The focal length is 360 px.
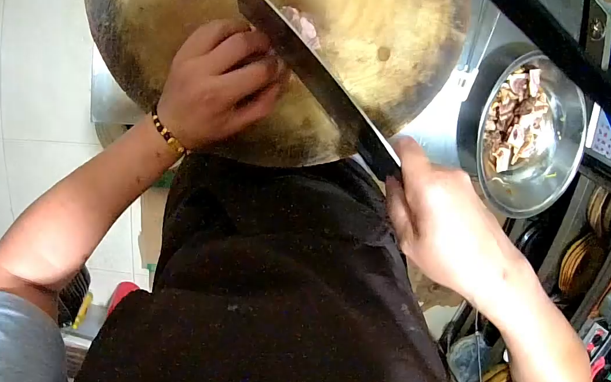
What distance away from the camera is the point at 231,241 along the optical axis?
0.296 metres

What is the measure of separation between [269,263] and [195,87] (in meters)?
0.151

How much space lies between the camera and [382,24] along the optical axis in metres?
0.342

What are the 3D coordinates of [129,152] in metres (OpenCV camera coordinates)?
(-0.154, -0.036, 0.286)

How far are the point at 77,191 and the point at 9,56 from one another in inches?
48.84

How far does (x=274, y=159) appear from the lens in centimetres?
38.6

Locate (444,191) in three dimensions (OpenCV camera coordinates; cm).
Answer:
(9.0, 0.0, 21.7)

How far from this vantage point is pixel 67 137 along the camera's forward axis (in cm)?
124.1

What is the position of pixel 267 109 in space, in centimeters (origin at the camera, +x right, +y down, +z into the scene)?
(-3.2, -7.3, 30.8)

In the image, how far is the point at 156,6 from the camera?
0.951ft

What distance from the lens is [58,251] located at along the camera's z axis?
245 millimetres

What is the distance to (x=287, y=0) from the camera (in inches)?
12.53

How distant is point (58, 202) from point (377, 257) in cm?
27.7

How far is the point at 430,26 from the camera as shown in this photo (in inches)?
13.70

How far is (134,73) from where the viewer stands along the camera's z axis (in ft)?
1.022
